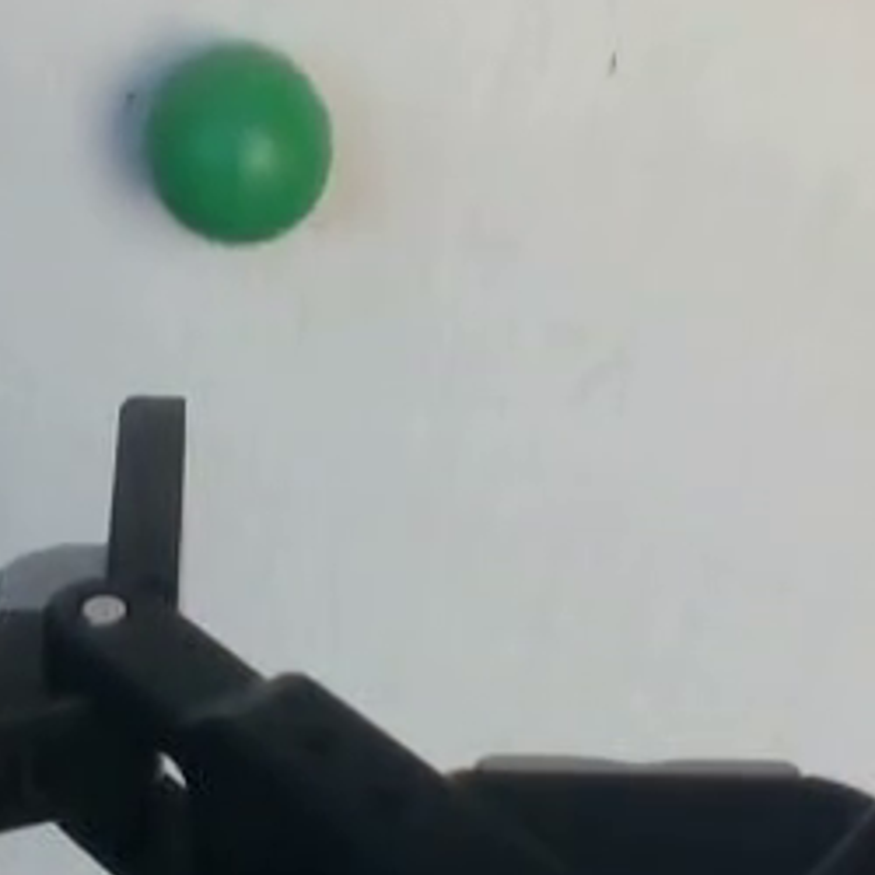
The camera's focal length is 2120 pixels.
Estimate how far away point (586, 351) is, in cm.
54.9
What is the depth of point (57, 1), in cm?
49.0
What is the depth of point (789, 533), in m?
0.585
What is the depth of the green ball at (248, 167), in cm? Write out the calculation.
Real size: about 4.2 cm
Edge pixels: (194, 57), (281, 233)
Apparent size = sqrt((281 - 194)^2 + (233 - 57)^2) = 196 px
Depth = focal length * real size / apparent size = 2120 * 4.2 / 196 = 45.4 cm
